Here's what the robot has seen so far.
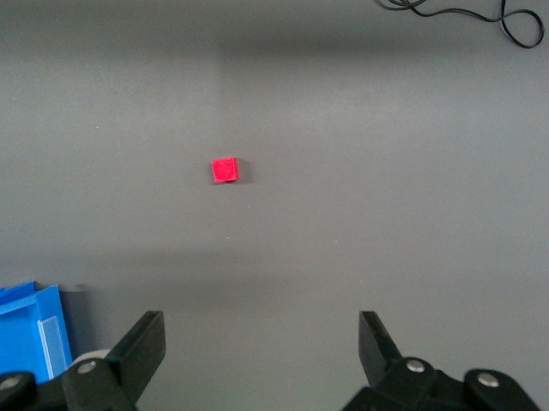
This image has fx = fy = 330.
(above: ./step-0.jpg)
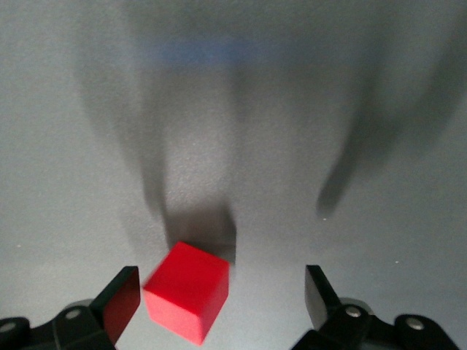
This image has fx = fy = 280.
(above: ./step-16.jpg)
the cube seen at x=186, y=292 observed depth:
13.9 cm
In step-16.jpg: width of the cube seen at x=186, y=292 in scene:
4.3 cm
